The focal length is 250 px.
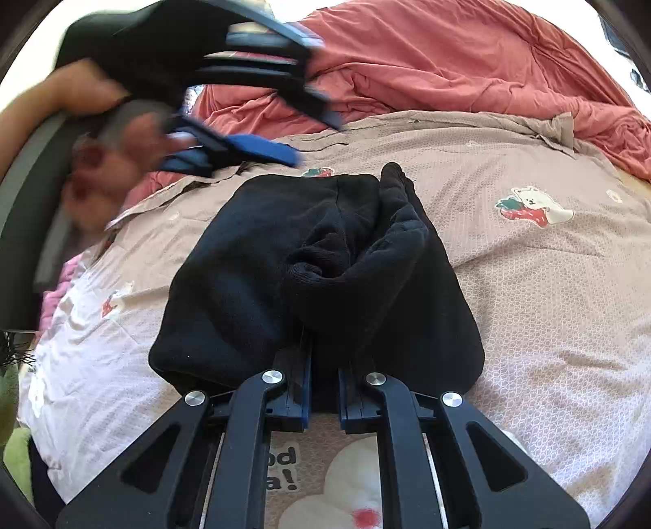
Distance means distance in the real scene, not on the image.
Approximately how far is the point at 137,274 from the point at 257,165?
0.321 metres

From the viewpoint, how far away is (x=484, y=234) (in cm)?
19.0

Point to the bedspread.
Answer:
(549, 285)

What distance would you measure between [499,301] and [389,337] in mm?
99

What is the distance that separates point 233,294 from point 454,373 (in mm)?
128

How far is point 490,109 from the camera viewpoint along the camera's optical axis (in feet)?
1.116

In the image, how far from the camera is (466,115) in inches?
13.61

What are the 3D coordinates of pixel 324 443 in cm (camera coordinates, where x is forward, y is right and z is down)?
(11.7, 0.1, 10.0)

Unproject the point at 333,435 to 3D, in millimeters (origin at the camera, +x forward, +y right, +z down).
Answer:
(120, 6, 96)

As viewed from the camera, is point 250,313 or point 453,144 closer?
point 250,313

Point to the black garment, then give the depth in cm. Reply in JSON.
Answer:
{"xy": [317, 260], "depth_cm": 12.1}

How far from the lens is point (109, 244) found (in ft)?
1.536

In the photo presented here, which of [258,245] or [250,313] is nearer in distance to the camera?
[250,313]

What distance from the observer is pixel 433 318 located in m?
0.120

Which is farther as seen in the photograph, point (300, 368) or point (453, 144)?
point (453, 144)

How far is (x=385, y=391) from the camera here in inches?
2.74

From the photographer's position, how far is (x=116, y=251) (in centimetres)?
42.7

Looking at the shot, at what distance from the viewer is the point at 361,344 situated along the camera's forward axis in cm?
9.8

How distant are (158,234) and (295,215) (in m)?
0.370
